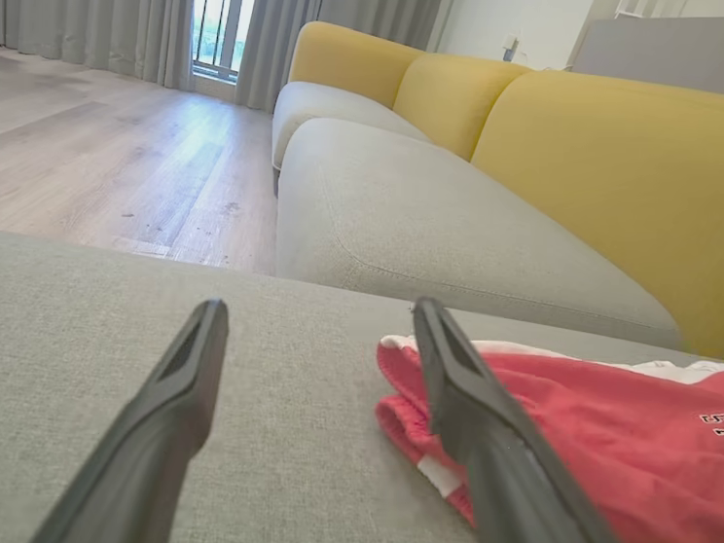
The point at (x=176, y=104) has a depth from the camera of 2764 millimetres.
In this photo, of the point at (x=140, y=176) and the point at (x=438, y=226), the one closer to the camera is the point at (x=438, y=226).
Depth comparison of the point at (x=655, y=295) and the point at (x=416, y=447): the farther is the point at (x=655, y=295).
